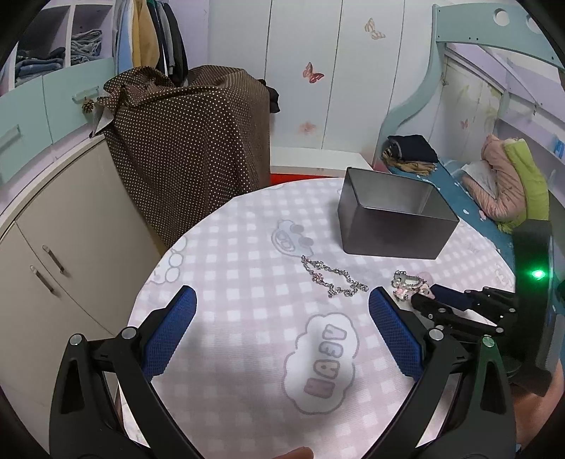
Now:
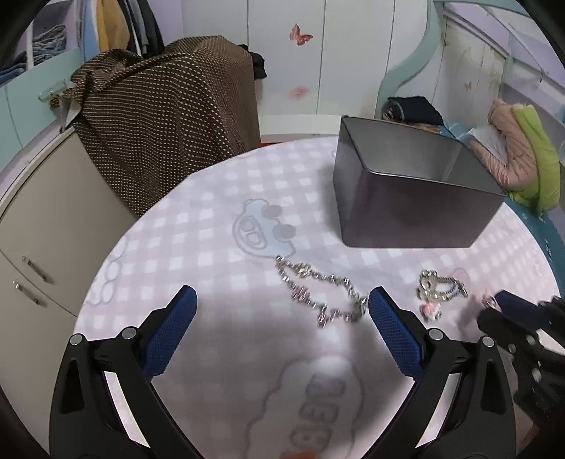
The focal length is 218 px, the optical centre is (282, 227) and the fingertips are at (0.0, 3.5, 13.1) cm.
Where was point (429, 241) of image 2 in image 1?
[402, 253]
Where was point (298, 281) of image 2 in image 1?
[315, 271]
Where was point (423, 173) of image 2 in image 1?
[403, 207]
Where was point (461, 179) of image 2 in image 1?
[430, 212]
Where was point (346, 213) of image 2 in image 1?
[346, 233]
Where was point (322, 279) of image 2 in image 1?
[330, 270]
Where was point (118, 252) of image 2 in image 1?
[179, 247]
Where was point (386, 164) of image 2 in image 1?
[376, 201]
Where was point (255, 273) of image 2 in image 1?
[288, 265]
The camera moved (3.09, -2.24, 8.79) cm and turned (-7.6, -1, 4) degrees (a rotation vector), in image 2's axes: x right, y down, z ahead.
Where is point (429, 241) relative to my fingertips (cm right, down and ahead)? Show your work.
Same point in image 1: (402, 253)
Lens distortion: large, but it mostly cancels out here
Corrected for the turn = (402, 253) rotated by (7.6, 1, -4) degrees = (407, 216)
Shift in y = 216 − 241 = -25 px
Pixels from centre = 216 − 227 = -11 px
Depth = (focal length × move down − pixels from centre × move ahead) / shift = (218 × (-2.24) − (-11) × 8.79) / (-25) = (-488.32 − (-96.69)) / (-25) = -391.63 / (-25) = 15.7 cm
Right of the camera ≈ 12.7 cm
Down from the camera ≈ 1.2 cm
Offset = (right, down, depth) − fingertips = (12.7, 1.2, 15.7) − (0.0, 3.5, 13.1) = (12.7, -2.3, 2.6) cm
If I closed now, would that point be between the fingertips? no
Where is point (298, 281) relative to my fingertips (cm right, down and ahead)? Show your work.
Same point in image 1: (315, 271)
Lens distortion: small
Corrected for the turn = (315, 271) rotated by (7.6, 1, -4) degrees = (320, 239)
Shift in y = 239 − 281 = -42 px
Pixels from centre = 239 − 227 = 12 px
Depth = (focal length × move down − pixels from centre × move ahead) / shift = (218 × (-2.24) − 12 × 8.79) / (-42) = (-488.32 − 105.48) / (-42) = -593.8 / (-42) = 14.1 cm
Right of the camera = (x − centre x) × depth / focal length = (298 − 282) × 14.1 / 218 = 1.0 cm
Down from the camera = (y − centre y) × depth / focal length = (281 − 227) × 14.1 / 218 = 3.5 cm
Offset = (right, down, depth) − fingertips = (1.0, 3.5, 14.1) − (0.0, 3.5, 13.1) = (1.0, 0.0, 1.0) cm
If I closed now, would that point be between the fingertips? maybe
